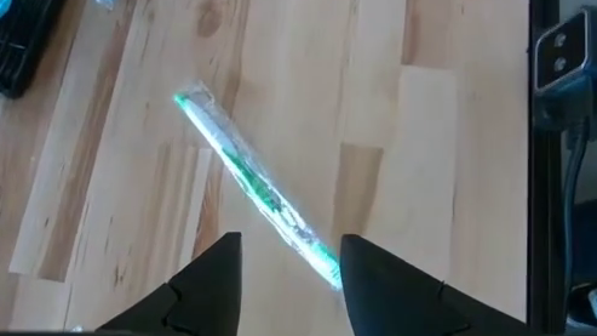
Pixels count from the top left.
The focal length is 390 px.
The approach-axis offset between the TCP and the wrapped toothbrush located at <255, 186> is 0.164 metres.
In the left-right direction, the wrapped toothbrush located at <255, 186> is displaced from the claw by 0.008 metres to the left.
